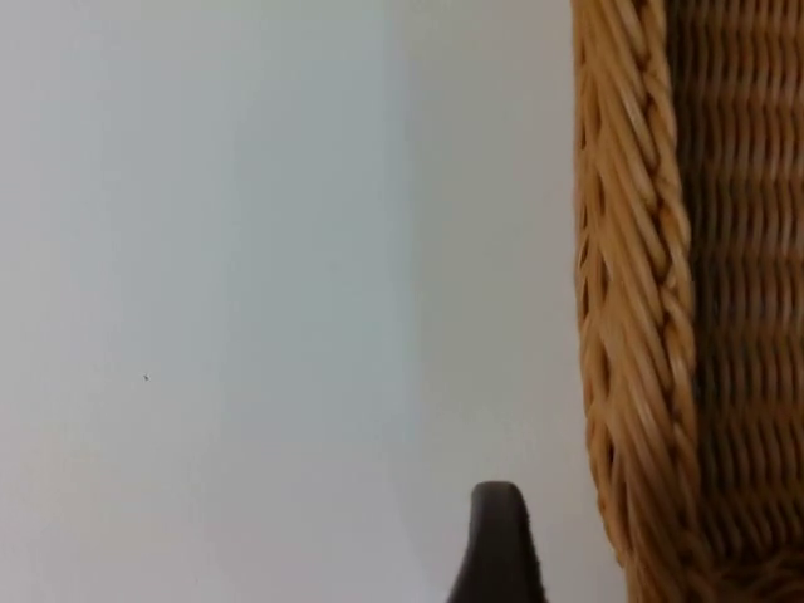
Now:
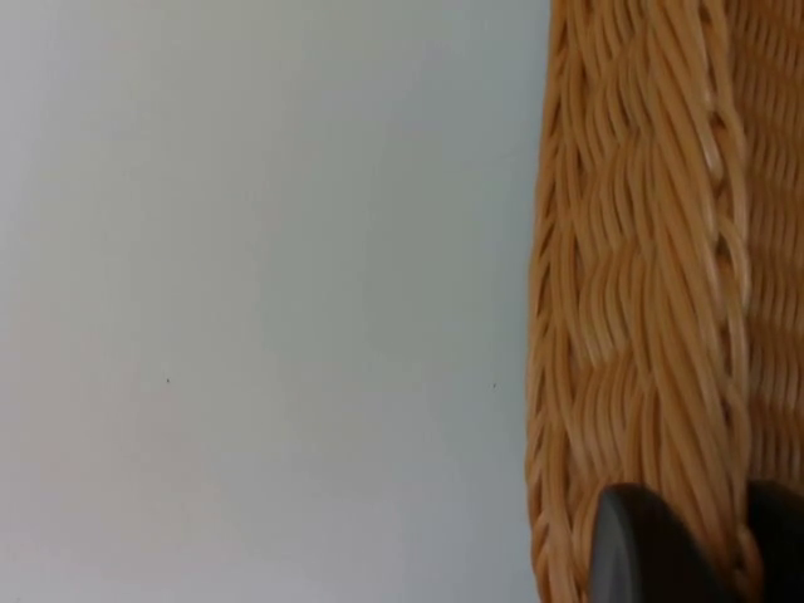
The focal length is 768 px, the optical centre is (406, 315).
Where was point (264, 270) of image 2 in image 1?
[251, 208]
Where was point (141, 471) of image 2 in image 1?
[129, 498]
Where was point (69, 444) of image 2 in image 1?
[31, 479]
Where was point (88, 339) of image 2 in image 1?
[30, 345]
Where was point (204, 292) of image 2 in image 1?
[172, 253]
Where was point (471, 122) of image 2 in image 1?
out of view
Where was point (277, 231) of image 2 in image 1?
[260, 151]
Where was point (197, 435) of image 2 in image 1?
[196, 439]
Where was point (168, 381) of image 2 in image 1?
[145, 378]
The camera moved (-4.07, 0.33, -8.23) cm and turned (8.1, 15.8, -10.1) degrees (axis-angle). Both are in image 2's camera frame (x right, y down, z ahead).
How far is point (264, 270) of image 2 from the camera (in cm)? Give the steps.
In image 1: (251, 208)
Lens distortion: small
With the camera's turn undone = (251, 208) rotated by (-8.1, -15.8, 10.1) degrees = (30, 265)
Disparity in x = 30 - 264 = -234 px
Pixels from centre = 30 - 406 = -376 px
Depth = (focal length · move right - pixels from centre · move ahead) / disparity = (768 · (-4.07) - (-376) · (-8.23)) / (-234) = (-3125.76 - 3094.48) / (-234) = -6220.24 / (-234) = 26.6 cm
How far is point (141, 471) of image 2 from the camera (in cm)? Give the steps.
In image 1: (129, 498)
Lens distortion: small
With the camera's turn undone = (129, 498) rotated by (-8.1, -15.8, 10.1) degrees = (-212, 575)
Disparity in x = -212 - 141 = -353 px
Pixels from centre = -212 - 406 = -618 px
Depth = (focal length · move right - pixels from centre · move ahead) / disparity = (768 · (-4.07) - (-618) · (-8.23)) / (-353) = (-3125.76 - 5086.14) / (-353) = -8211.9 / (-353) = 23.3 cm
